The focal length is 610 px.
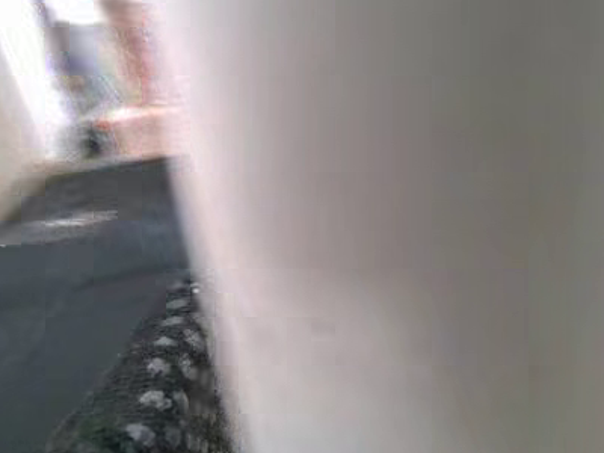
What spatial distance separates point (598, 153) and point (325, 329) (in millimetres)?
29

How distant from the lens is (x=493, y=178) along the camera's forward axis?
5.0 centimetres

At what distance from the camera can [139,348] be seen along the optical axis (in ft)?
0.235

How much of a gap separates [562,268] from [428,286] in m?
0.012

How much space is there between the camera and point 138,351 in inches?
2.80

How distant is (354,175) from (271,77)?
11 millimetres

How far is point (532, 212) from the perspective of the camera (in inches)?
1.99

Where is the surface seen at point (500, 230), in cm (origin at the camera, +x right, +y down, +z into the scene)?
(1.7, 0.0, 5.1)

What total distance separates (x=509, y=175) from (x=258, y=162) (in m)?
0.022

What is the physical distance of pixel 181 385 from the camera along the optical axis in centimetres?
6.7

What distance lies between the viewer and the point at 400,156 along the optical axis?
5.1cm

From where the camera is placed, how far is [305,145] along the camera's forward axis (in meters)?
0.054

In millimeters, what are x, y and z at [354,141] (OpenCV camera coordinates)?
(4, -7, 52)

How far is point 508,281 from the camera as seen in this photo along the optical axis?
0.053 m

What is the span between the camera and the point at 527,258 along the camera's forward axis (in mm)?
52

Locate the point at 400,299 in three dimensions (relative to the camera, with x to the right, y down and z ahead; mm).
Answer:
(9, 7, 56)
